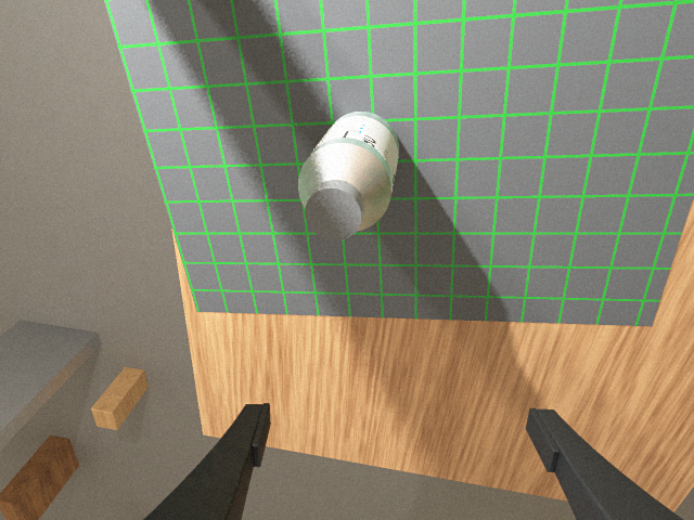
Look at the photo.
Tell me: the bottle at <349, 176> or point <655, 121>, which is nearer the camera? bottle at <349, 176>
need distance the bottle at <349, 176> to point <530, 392>
(Unit: cm) Digits only. 30.7
Estimate the real-world distance between point <655, 121> and point <355, 302>. (Unit: cm) Digits only. 25.9
Estimate the distance from the camera to point <530, 392>. (Unit: cm) Digits only. 42.9
Please give distance of point <604, 164> from point <230, 267>. (Unit: cm) Digits only. 30.9
How far is point <604, 164> from where the picture was taken (cm)? Digits only. 31.4
